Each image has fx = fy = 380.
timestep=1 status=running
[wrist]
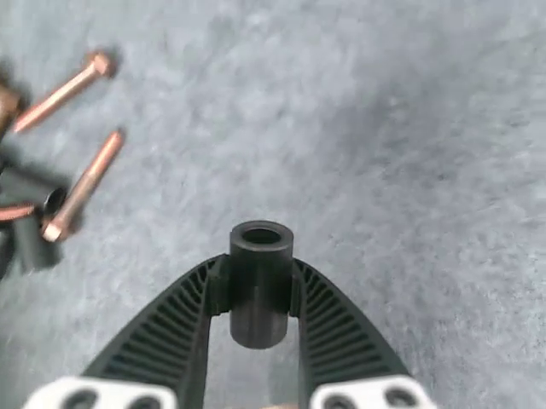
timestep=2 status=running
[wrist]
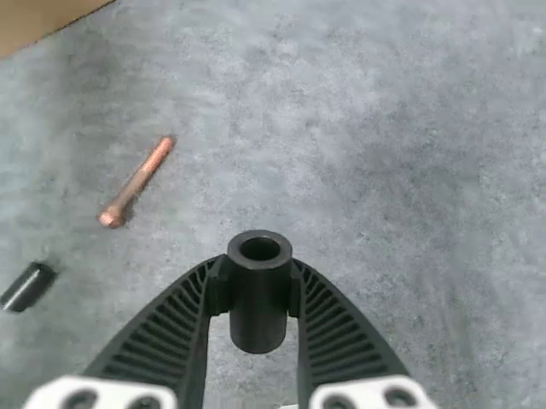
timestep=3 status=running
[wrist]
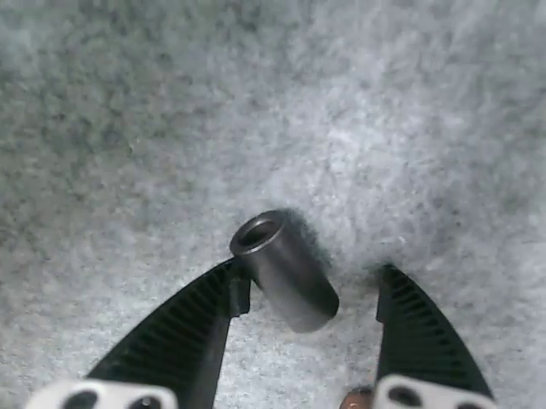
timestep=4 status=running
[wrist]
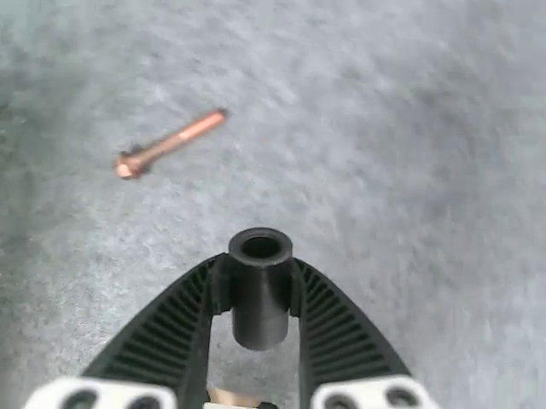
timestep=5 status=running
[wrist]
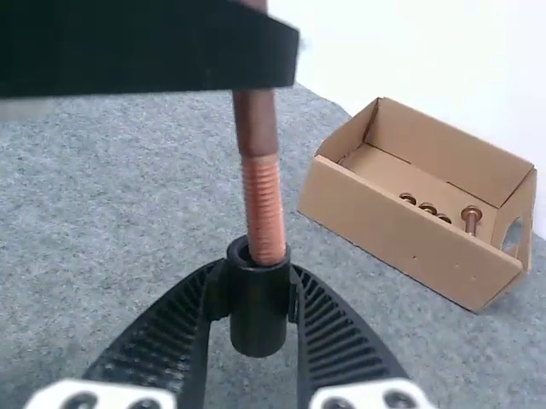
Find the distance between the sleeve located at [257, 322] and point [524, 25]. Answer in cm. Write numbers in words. forty-two centimetres
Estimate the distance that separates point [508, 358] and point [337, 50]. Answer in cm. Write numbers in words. forty-two centimetres
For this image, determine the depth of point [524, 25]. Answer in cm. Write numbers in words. thirty-eight centimetres
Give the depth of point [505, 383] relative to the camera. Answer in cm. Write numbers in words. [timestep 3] fourteen centimetres
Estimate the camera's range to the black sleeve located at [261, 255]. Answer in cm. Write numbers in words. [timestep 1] eleven centimetres
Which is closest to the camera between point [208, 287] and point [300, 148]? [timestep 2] point [208, 287]
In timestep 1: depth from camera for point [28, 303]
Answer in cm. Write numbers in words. twenty-five centimetres
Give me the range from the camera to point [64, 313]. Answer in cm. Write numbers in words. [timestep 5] twenty-six centimetres
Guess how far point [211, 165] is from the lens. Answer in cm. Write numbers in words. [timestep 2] twenty-seven centimetres
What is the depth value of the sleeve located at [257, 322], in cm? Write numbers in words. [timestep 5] twelve centimetres
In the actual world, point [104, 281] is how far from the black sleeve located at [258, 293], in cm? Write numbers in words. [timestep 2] nineteen centimetres
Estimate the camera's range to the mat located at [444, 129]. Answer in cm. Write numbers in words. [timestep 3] nine centimetres
